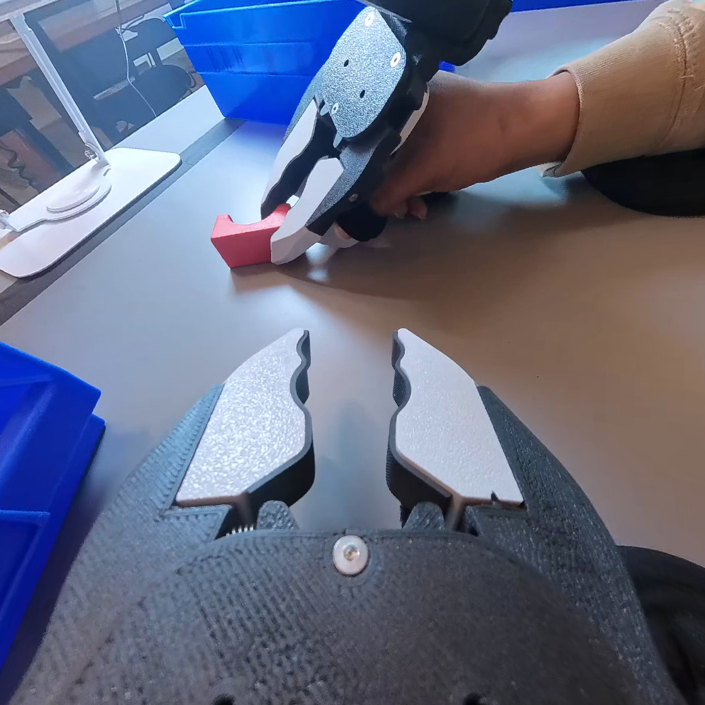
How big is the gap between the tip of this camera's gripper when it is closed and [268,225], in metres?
0.129

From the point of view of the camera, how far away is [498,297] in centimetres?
18.8

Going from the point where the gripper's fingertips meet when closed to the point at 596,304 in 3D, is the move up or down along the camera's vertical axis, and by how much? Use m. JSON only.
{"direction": "up", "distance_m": 0.019}

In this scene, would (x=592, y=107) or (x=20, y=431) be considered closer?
(x=20, y=431)

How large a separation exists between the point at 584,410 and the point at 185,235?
1.111 ft

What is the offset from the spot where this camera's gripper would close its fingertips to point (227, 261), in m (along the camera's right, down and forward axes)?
(-0.102, -0.065, 0.097)

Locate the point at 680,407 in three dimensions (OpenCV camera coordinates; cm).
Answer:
(15.4, 2.6, 13.9)

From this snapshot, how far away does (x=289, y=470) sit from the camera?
0.223ft

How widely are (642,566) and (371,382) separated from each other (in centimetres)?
12.6

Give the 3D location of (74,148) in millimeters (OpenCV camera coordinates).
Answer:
(-1559, -1143, 1658)

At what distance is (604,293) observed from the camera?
0.176 m

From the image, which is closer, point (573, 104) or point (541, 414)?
point (541, 414)

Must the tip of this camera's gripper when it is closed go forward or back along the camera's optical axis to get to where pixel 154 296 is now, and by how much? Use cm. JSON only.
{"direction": "forward", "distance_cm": 10.1}

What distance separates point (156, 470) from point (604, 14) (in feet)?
2.221

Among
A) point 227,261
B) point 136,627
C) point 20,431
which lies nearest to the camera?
point 136,627

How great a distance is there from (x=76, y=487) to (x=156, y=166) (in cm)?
37.7

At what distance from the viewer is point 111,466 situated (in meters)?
0.172

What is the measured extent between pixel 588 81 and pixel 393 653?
0.887 ft

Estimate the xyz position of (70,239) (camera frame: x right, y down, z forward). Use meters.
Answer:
(-0.295, -0.117, 0.309)

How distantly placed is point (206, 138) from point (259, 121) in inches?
2.93

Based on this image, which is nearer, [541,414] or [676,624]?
[676,624]

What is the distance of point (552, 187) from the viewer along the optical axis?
232mm

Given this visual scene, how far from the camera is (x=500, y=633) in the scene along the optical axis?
4.2cm

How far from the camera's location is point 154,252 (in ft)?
0.916

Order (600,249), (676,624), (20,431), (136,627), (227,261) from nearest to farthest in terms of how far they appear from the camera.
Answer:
(136,627), (676,624), (20,431), (600,249), (227,261)

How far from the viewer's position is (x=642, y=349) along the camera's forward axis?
0.156 meters

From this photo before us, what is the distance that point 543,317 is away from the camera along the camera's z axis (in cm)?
17.5
